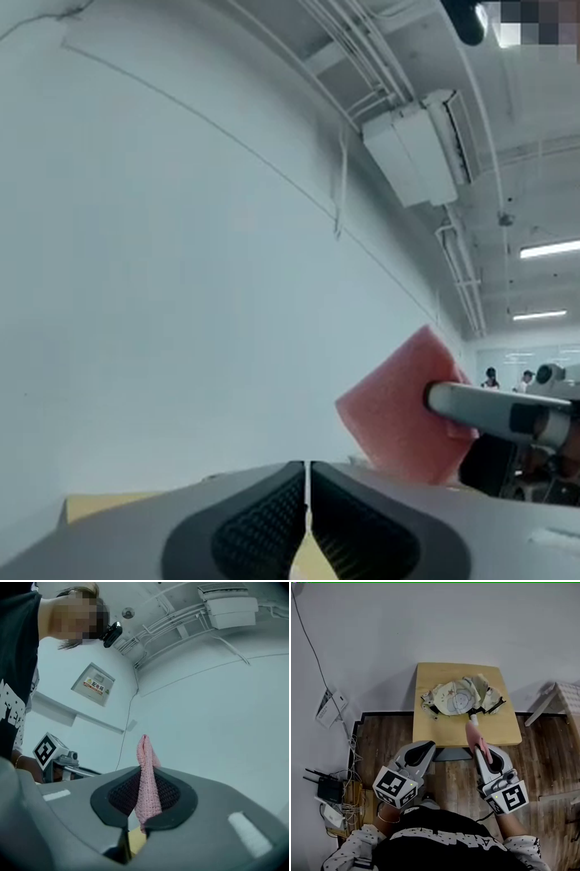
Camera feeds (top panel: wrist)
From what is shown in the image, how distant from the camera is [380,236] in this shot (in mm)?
2083

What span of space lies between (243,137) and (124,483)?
1.435 m

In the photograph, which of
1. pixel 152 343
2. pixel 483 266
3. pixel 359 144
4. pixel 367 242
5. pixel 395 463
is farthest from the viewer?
pixel 483 266

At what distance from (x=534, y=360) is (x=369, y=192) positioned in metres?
5.176

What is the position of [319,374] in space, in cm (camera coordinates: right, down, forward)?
(14.3, 40.8, 115.2)

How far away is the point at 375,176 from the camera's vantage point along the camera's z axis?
93.74 inches

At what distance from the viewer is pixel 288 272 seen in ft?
3.809

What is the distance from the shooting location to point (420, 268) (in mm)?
2872

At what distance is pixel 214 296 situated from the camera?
34.07 inches

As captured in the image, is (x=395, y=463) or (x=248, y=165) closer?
(x=395, y=463)

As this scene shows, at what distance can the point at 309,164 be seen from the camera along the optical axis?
151.2cm

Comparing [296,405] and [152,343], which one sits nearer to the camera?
[152,343]

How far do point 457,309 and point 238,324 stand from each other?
14.783ft

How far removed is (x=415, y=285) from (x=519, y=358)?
12.872 feet

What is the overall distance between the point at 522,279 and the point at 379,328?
4499 millimetres

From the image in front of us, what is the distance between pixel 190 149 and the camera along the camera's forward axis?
929 mm

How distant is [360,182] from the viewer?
80.60 inches

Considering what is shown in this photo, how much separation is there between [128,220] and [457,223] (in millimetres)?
2825

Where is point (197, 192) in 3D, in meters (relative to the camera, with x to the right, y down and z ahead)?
(-0.346, -0.372, 0.912)

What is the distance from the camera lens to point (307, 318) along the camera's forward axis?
3.887 feet

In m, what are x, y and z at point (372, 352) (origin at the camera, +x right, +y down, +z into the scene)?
(0.557, 0.414, 1.574)

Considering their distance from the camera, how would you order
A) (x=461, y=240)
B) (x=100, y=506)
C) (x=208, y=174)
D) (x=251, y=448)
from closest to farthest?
(x=100, y=506) → (x=251, y=448) → (x=208, y=174) → (x=461, y=240)

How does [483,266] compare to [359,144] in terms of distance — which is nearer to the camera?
[359,144]
